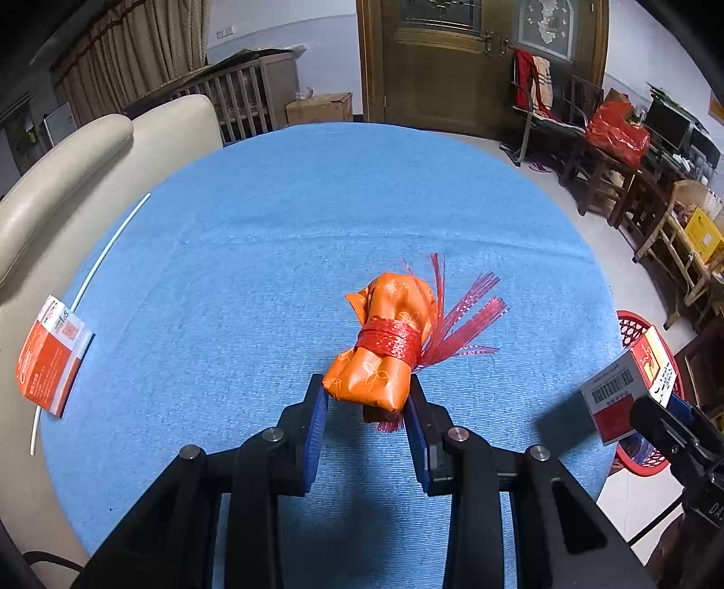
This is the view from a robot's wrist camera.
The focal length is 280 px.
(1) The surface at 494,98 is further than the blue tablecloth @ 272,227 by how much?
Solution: The surface at 494,98 is farther by 55 inches.
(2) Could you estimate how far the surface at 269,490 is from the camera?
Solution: Around 2 inches.
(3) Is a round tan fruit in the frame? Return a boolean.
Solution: false
